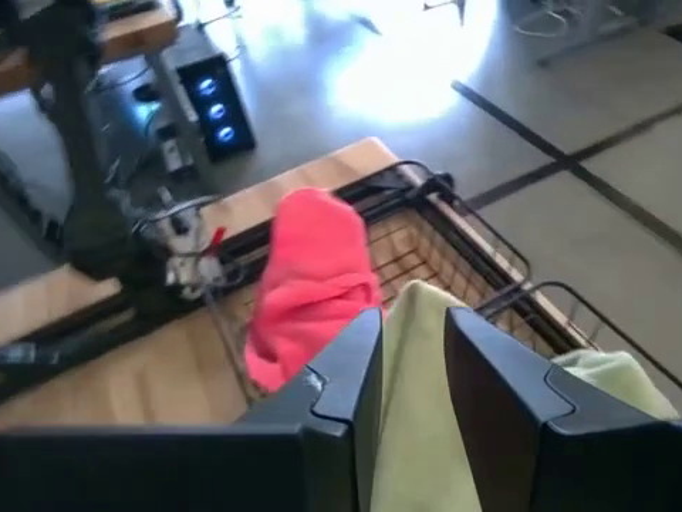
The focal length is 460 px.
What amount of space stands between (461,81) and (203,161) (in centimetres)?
143.0

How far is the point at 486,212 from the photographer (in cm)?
173.8

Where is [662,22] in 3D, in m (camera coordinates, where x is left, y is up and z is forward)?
(-1.821, 1.325, 2.450)

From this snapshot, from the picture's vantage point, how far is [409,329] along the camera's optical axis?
13.34 inches

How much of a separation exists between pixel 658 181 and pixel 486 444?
2.032 m

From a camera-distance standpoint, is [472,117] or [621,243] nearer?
[621,243]

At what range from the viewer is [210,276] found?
62.1 centimetres

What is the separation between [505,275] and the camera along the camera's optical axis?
0.557 m

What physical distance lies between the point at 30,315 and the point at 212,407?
0.319 metres

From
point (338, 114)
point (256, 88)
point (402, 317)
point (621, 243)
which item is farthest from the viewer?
point (256, 88)

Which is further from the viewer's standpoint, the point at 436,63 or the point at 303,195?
the point at 436,63

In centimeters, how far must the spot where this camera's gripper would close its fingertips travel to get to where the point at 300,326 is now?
38.4

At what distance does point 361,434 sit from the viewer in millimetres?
64

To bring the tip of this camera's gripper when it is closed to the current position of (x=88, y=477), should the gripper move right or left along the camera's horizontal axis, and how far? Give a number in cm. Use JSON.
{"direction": "left", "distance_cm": 3.8}

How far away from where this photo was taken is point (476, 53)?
101.12 inches

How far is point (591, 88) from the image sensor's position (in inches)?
84.46

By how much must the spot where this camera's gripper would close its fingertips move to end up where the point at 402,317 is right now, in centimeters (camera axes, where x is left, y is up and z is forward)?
(-2.7, -2.8, 23.5)

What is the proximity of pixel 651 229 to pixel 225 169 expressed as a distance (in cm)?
179.4

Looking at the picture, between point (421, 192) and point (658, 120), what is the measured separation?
1.871 meters

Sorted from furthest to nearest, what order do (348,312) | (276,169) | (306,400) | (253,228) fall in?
1. (276,169)
2. (253,228)
3. (348,312)
4. (306,400)

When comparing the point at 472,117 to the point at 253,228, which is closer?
the point at 253,228

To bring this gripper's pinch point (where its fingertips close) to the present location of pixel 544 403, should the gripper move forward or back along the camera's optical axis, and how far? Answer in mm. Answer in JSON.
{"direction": "back", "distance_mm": 46}

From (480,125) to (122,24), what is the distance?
1.478 meters

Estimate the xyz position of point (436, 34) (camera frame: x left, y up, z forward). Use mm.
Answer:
(-593, 1363, 2804)

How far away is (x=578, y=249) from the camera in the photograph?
60.99 inches

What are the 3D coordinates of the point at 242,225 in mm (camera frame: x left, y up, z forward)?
(147, 46, 713)

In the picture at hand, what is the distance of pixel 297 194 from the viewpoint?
528 millimetres
